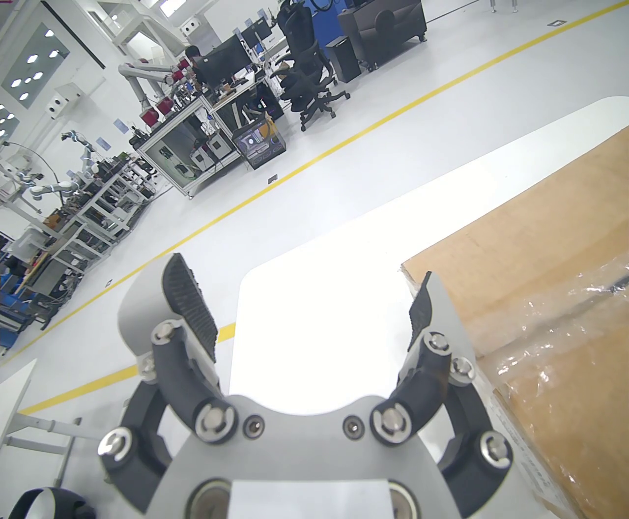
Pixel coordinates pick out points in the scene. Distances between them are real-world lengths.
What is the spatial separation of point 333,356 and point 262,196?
6.839 ft

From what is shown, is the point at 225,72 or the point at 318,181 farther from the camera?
the point at 225,72

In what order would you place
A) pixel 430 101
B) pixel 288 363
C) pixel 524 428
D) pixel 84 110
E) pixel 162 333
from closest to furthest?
pixel 162 333
pixel 524 428
pixel 288 363
pixel 430 101
pixel 84 110

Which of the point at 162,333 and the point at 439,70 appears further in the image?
the point at 439,70

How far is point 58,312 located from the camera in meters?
3.571

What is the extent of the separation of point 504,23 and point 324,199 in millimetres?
2788

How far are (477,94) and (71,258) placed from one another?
249.37 inches

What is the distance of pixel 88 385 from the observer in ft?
6.138

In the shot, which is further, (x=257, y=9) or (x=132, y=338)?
(x=257, y=9)

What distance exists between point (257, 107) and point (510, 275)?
13.407ft

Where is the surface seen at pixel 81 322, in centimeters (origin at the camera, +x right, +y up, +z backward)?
(-281.5, -75.6, -277.6)

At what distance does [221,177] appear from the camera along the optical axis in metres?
3.212

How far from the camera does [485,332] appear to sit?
0.618 ft

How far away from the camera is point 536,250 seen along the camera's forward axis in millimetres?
201

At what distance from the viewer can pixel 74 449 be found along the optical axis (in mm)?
1470

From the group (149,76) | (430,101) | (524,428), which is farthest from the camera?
(149,76)

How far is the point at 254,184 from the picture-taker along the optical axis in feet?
8.314

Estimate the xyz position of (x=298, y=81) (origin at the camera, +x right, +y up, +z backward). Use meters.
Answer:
(-0.091, 1.944, -2.459)

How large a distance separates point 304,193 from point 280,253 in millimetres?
598

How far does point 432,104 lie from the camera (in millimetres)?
1819

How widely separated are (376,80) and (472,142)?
6.176 feet

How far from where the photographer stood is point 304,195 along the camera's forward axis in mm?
1918

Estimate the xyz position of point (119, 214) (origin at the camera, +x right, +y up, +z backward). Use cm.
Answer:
(-332.9, 84.0, -403.1)
